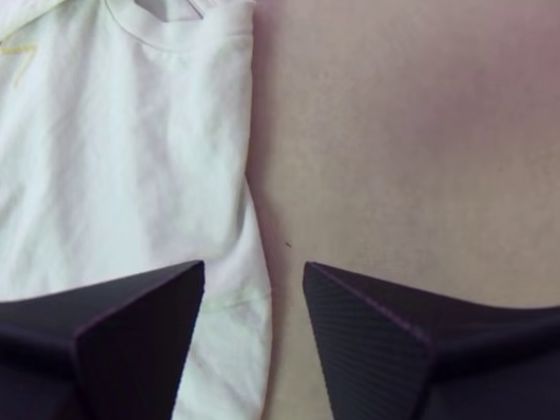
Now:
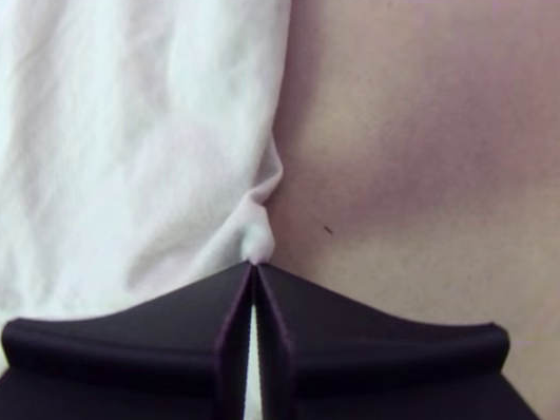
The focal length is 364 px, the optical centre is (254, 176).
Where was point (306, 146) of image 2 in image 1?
[268, 184]
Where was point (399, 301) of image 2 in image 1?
hidden
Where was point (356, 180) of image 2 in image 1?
[306, 207]
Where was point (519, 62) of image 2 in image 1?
[432, 105]
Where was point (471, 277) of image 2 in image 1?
[407, 275]
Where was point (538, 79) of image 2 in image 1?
[450, 115]
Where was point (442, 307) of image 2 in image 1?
hidden
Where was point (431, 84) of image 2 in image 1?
[359, 132]
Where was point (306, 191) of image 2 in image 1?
[270, 217]
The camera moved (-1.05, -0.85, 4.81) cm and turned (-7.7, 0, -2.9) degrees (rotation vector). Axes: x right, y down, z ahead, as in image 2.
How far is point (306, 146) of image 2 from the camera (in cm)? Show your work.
In image 1: (268, 184)
Lens distortion: small
Without the rotation = (268, 184) rotated by (7.7, 0, 2.9) degrees = (269, 136)
Disparity in x = 269 - 306 = -37 px
Pixels from centre = 269 - 254 = 15 px
Depth = (focal length * move right - pixels from centre * move ahead) / disparity = (364 * (-1.05) - 15 * 4.81) / (-37) = (-382.2 - 72.15) / (-37) = -454.35 / (-37) = 12.3 cm
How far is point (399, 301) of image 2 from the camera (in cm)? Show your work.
In image 1: hidden, so can't triangulate
Depth ≈ 11.9 cm
